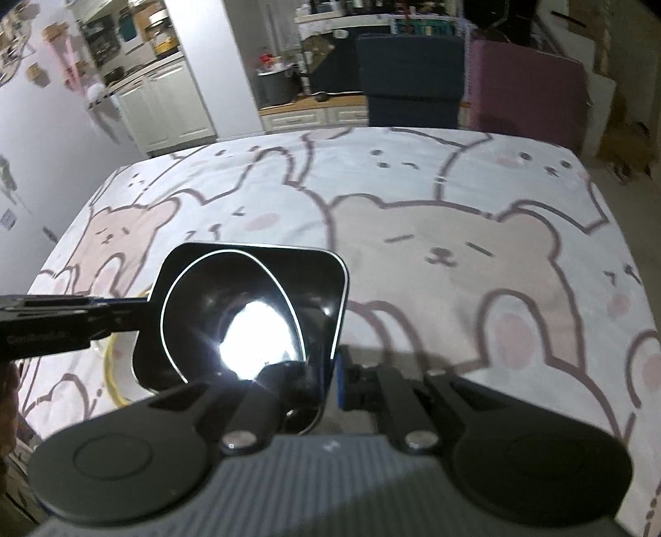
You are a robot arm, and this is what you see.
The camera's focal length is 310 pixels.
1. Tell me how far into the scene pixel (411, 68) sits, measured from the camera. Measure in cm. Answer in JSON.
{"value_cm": 87.4}
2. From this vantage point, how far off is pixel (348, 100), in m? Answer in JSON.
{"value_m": 1.840}
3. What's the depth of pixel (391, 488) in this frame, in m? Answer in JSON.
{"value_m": 0.043}
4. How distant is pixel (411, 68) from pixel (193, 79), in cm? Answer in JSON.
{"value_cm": 177.0}
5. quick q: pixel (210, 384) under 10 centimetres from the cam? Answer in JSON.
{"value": true}
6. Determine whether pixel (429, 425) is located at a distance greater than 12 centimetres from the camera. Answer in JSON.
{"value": false}
